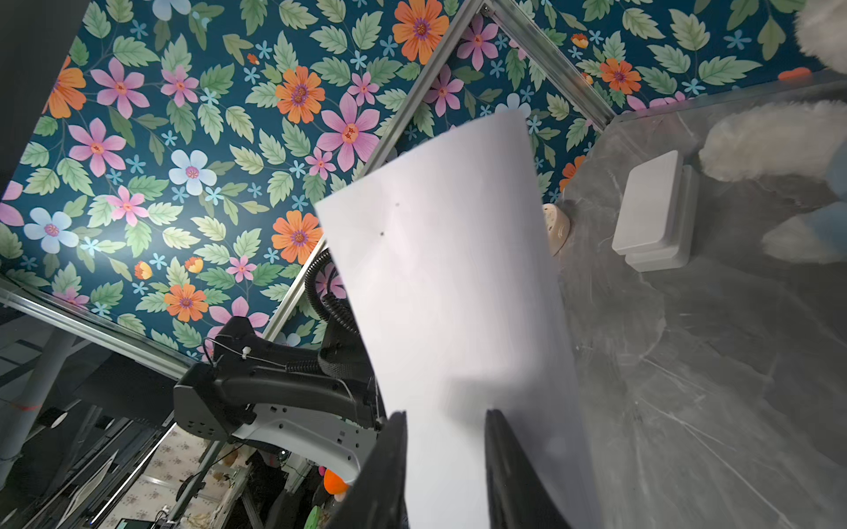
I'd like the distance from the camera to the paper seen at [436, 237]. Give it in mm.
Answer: 93
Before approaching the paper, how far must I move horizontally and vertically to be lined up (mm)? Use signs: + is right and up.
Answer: [-1, 52]
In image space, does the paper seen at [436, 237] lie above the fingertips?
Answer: yes
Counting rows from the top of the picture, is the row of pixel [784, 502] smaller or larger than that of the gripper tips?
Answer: larger
